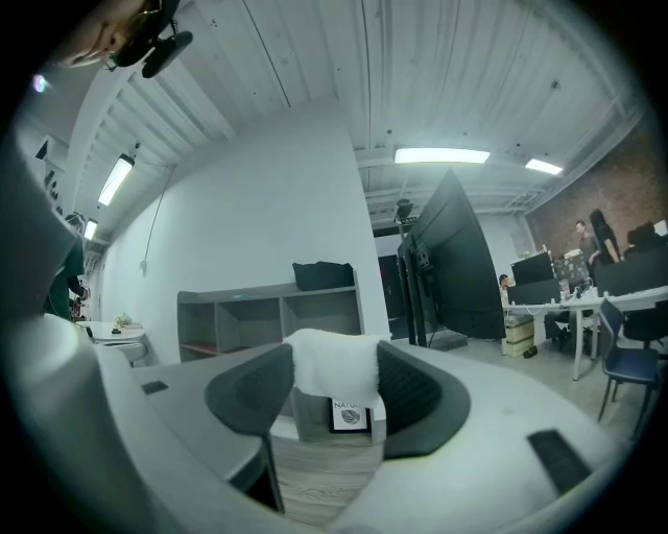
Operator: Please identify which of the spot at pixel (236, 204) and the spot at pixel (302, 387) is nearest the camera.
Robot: The spot at pixel (302, 387).
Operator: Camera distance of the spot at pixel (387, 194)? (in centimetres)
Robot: 227.9 cm.
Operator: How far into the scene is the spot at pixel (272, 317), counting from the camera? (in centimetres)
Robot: 63.2 cm.
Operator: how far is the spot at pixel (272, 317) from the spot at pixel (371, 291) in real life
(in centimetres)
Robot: 43.0 cm.
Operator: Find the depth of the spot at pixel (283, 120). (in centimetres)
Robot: 98.4 cm.
